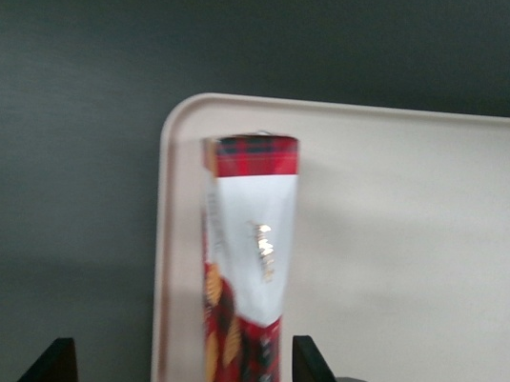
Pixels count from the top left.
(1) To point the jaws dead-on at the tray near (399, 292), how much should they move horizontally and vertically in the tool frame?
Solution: It's 17.2 cm to the right and 3.0 cm down.
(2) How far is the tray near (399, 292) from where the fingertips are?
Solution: It's 22.4 cm.
